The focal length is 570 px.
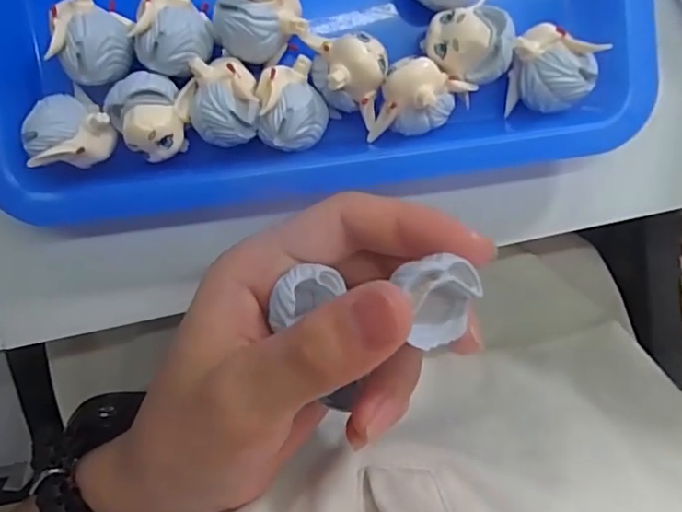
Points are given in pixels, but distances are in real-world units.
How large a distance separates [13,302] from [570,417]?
0.215 m

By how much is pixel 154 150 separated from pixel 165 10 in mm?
44

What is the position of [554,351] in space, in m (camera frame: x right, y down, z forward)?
(0.101, 0.045, 0.278)

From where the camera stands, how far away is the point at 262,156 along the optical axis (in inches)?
8.01

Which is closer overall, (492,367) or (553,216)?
(553,216)

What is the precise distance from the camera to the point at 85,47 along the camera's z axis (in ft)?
0.565

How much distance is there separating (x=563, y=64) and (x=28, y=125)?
0.171 m

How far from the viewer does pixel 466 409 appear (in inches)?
9.34

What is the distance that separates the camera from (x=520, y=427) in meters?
0.221

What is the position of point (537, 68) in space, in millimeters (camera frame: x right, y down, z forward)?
(63, -61, 184)

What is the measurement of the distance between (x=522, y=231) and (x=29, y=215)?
0.575 ft

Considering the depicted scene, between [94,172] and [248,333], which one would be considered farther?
[94,172]

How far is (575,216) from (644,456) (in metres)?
0.088

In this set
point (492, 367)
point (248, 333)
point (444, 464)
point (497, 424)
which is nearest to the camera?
point (248, 333)

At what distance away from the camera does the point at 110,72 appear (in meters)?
0.180

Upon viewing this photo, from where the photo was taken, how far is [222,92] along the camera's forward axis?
176 millimetres

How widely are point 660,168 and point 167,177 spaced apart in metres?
0.180

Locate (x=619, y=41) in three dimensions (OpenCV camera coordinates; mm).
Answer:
(89, -69, 184)

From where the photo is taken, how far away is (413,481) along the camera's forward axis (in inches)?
7.63

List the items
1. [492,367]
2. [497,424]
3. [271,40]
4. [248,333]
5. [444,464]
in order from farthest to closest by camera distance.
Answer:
1. [492,367]
2. [497,424]
3. [444,464]
4. [271,40]
5. [248,333]

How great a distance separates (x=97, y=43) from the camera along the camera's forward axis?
0.173 m

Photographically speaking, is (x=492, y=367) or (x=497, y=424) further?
(x=492, y=367)

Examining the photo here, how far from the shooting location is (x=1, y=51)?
0.580 feet
